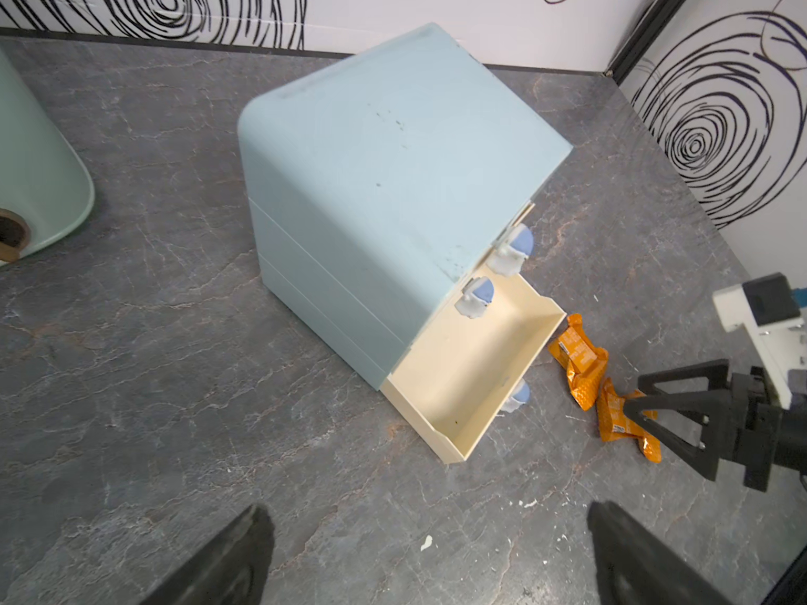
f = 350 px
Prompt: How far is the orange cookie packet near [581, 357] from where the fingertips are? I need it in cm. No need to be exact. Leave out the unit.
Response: 31

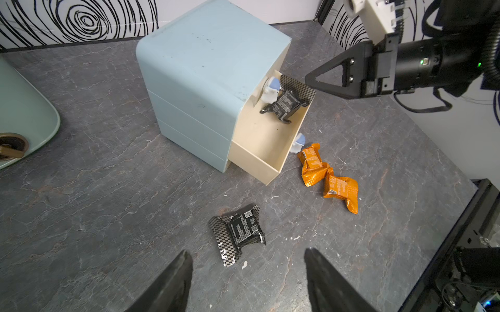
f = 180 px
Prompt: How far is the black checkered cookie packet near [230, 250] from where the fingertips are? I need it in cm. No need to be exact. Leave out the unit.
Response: 18

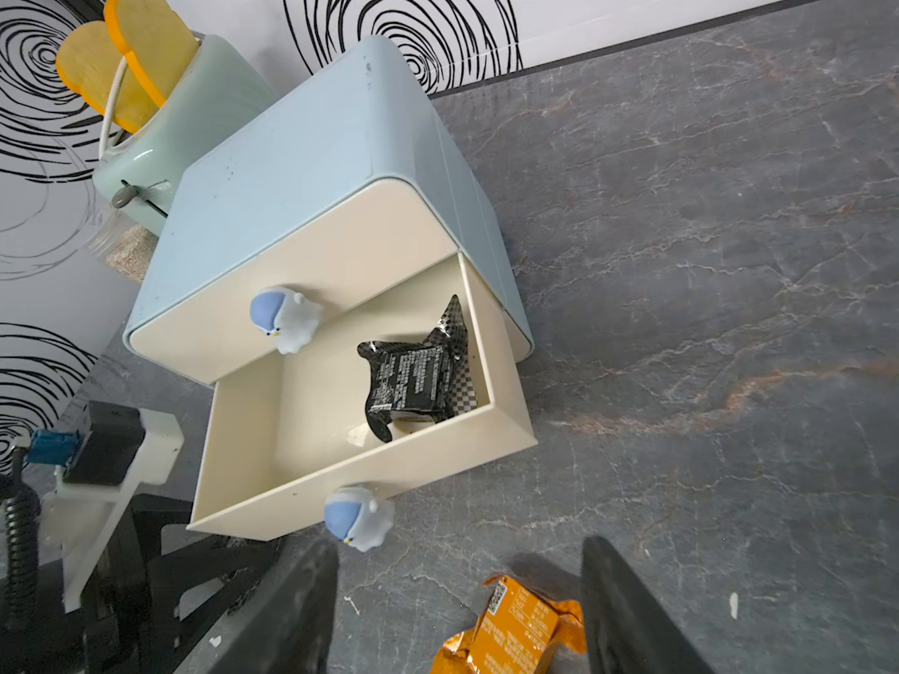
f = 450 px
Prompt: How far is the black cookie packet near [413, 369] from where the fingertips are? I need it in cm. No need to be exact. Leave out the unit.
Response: 15

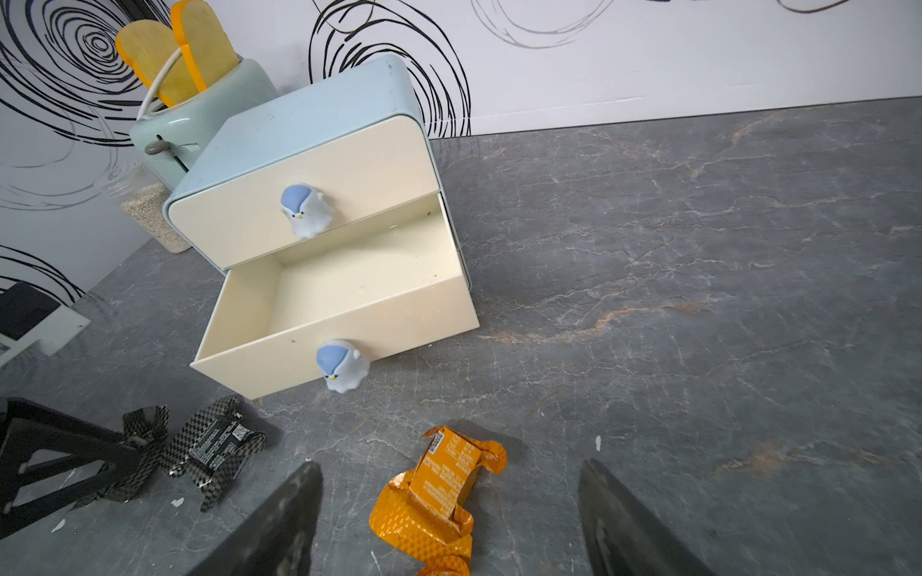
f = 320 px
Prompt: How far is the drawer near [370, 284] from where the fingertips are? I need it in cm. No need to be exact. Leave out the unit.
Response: 19

